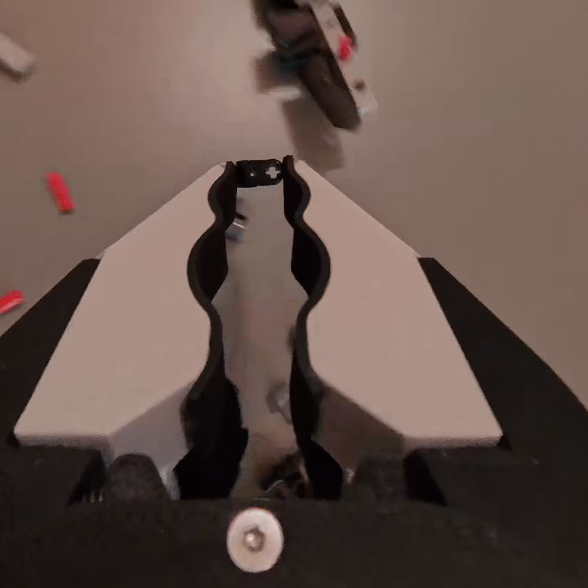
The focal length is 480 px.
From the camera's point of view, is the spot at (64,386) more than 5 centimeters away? Yes
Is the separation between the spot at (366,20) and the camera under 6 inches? No
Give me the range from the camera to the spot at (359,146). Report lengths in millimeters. 210 millimeters
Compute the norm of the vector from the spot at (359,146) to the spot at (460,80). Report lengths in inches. 2.5 inches
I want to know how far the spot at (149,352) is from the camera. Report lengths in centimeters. 7.6 centimeters
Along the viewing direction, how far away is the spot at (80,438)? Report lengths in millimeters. 65 millimeters
